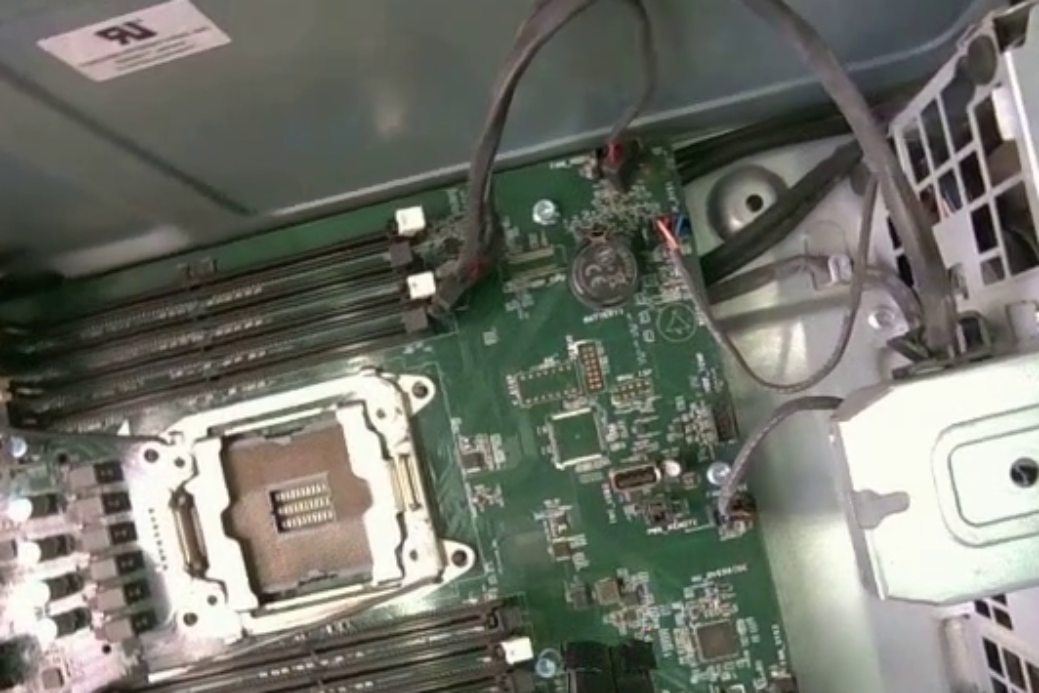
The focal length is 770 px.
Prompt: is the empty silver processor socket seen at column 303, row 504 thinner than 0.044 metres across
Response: no

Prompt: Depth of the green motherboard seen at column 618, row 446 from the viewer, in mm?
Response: 250 millimetres

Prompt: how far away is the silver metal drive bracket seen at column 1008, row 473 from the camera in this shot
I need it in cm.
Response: 16.4 centimetres

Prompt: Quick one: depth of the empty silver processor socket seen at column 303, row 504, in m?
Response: 0.254 metres

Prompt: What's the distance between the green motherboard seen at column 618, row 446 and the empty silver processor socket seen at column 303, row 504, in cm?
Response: 10.5 centimetres

